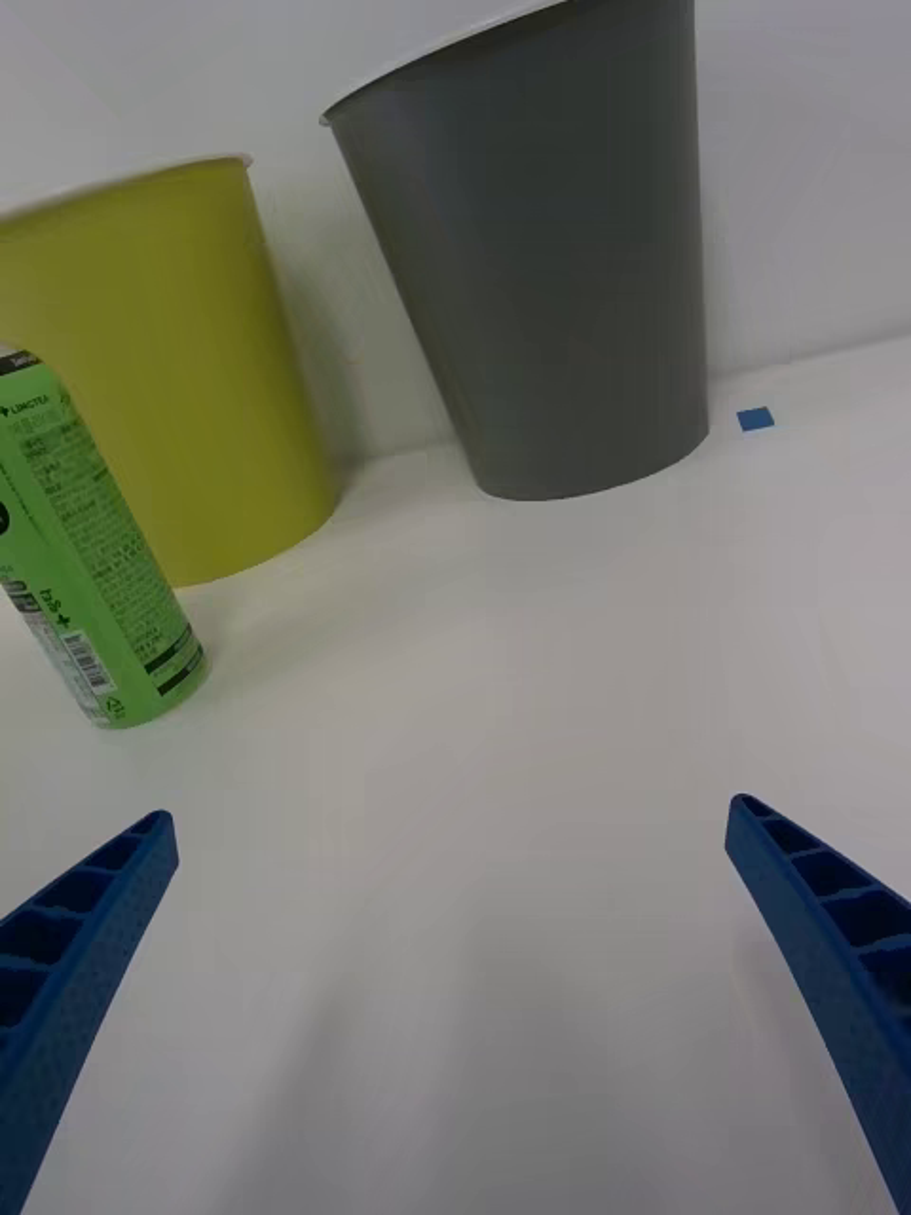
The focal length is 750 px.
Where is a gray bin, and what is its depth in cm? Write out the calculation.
Position in the image: (541, 221)
Opposite edges: (496, 28), (675, 460)
Apparent size = √((675 − 496)² + (460 − 28)²) = 468 px
True size ≈ 23.3 cm
Depth = focal length × true size ÷ apparent size = 750 × 23.3 ÷ 468 = 37.3 cm
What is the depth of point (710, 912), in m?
0.189
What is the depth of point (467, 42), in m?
0.321
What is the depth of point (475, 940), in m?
0.202
